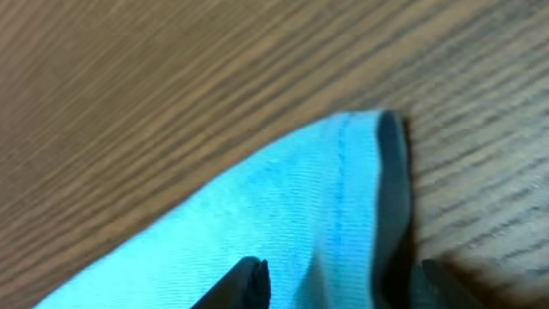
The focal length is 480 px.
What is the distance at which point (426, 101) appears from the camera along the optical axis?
105 mm

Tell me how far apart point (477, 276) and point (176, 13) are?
0.409ft

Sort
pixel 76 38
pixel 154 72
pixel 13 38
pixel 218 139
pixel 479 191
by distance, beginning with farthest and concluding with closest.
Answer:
pixel 13 38 → pixel 76 38 → pixel 154 72 → pixel 218 139 → pixel 479 191

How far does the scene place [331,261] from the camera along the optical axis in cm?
10.5

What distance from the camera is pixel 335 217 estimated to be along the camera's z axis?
10.7 centimetres

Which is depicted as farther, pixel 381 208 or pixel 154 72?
pixel 154 72

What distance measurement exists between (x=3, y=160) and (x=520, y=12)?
21.0 cm

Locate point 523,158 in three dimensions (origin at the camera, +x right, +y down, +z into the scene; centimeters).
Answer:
(5.0, 0.1, 9.1)

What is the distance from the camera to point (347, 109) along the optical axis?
0.118m

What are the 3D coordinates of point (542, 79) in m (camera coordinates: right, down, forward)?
(0.055, -0.015, 0.090)

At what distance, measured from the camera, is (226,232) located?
0.130 metres

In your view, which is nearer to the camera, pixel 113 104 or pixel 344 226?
pixel 344 226

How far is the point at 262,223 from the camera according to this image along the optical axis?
0.122m

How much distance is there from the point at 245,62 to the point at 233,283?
0.076 m

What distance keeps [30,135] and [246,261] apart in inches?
5.97

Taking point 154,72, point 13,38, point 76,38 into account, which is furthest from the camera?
point 13,38

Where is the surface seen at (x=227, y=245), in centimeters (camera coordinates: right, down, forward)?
(-1.2, 2.3, 12.9)

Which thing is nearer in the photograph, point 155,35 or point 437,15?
point 437,15

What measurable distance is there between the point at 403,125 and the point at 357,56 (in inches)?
0.87

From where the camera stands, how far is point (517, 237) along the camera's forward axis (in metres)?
0.090

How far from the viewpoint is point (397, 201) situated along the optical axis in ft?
0.333

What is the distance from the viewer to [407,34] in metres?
0.110

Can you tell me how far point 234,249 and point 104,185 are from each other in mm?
67
